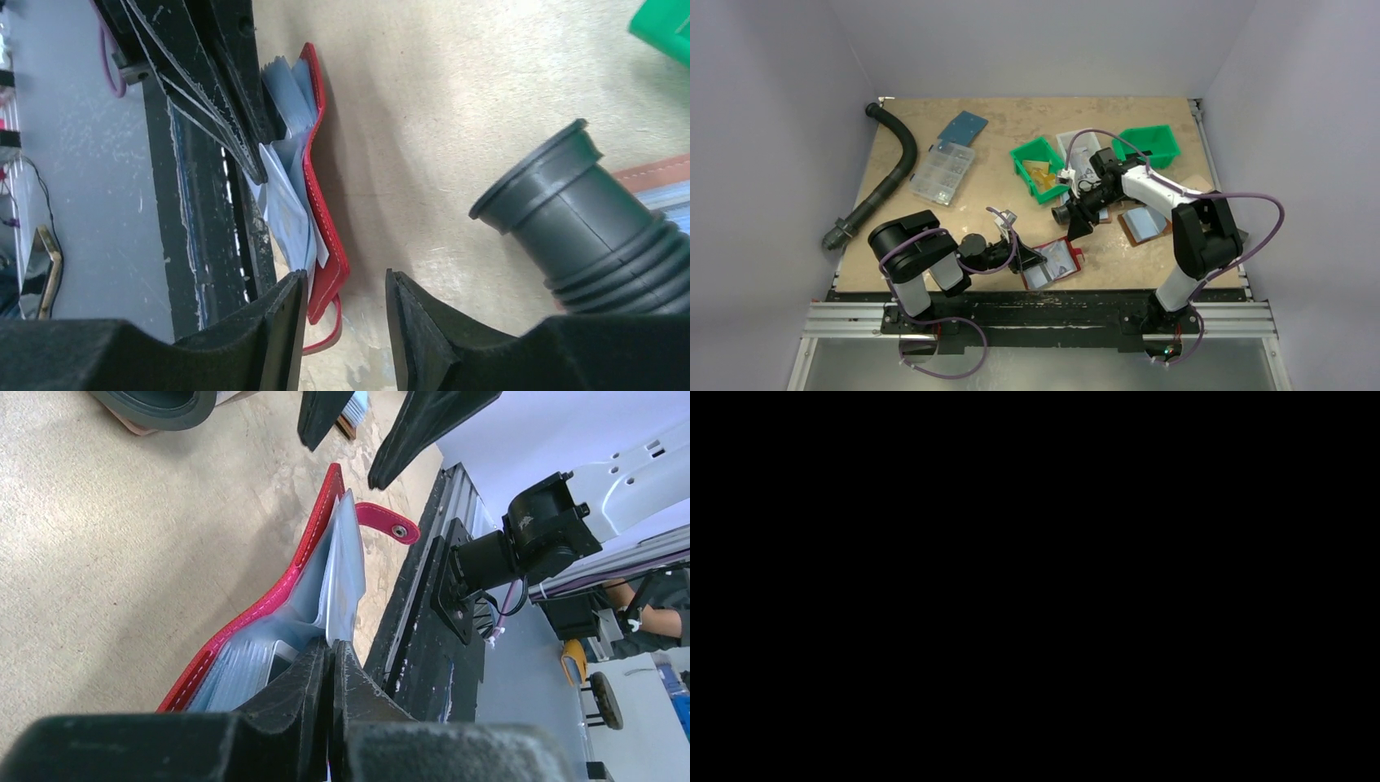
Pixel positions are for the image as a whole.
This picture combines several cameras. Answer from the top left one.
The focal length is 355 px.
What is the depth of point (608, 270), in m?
0.110
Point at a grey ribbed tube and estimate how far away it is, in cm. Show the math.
Location: (569, 236)
Edge pixels: (547, 289), (641, 204)
Apparent size = √((641 - 547)² + (289 - 204)²) = 127 px
True size ≈ 4.1 cm
Depth = focal length × true size / apparent size = 355 × 4.1 / 127 = 11.5 cm
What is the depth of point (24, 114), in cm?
58.8
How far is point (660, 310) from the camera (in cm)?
10.2
